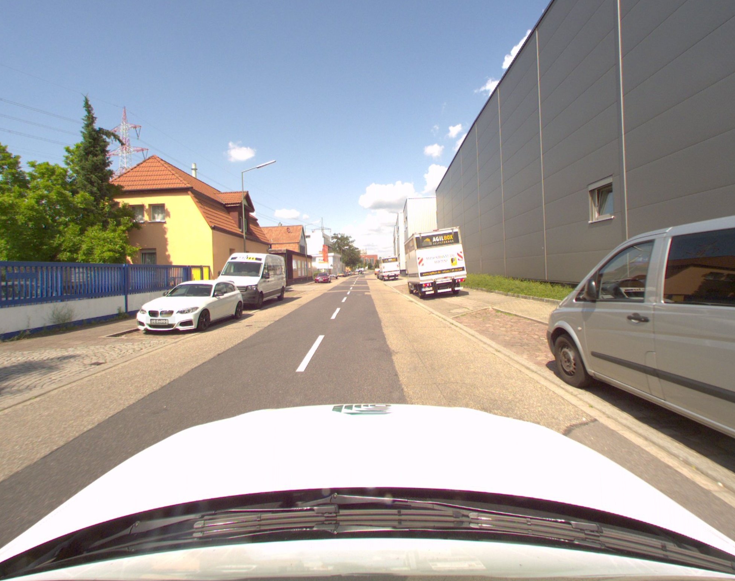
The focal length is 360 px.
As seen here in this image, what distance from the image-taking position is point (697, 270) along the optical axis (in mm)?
3175

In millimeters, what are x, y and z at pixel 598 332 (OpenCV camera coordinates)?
(2500, 446, 4068)

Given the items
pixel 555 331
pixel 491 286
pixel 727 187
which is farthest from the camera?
pixel 491 286

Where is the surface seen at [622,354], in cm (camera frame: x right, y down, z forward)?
(252, 62, 373)

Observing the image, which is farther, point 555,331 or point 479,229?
point 479,229

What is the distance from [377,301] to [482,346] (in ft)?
34.9

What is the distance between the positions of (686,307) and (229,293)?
1175 cm

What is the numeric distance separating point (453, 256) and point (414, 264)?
1.97m

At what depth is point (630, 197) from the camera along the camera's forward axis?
966 cm

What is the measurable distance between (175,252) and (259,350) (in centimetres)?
1566

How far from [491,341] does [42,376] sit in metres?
8.06

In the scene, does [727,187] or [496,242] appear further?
[496,242]

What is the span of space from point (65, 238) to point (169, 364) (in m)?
12.3

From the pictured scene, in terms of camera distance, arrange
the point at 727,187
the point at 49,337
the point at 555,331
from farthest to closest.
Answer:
the point at 49,337, the point at 727,187, the point at 555,331

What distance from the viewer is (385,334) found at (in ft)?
28.4

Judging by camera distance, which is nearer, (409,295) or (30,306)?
(30,306)

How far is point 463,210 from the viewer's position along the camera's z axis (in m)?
29.5

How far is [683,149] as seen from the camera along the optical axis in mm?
7833

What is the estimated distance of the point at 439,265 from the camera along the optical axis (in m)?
17.4

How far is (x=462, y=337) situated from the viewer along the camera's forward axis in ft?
27.4

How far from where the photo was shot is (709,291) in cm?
315

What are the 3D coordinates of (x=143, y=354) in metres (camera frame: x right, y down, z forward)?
(-4.64, 1.29, 7.44)

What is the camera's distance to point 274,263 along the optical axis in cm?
1882
